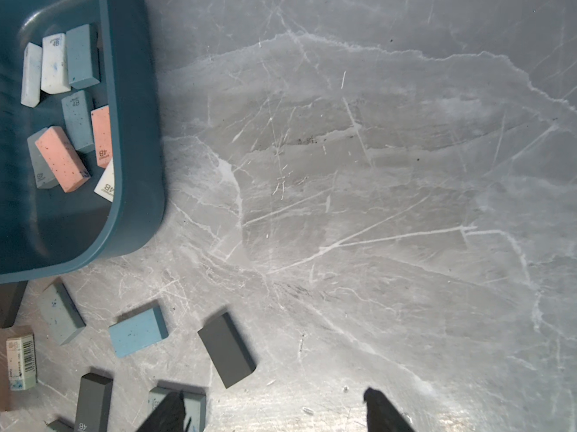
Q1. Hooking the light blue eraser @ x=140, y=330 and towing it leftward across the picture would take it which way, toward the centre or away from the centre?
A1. away from the centre

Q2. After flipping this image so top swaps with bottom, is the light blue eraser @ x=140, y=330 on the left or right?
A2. left

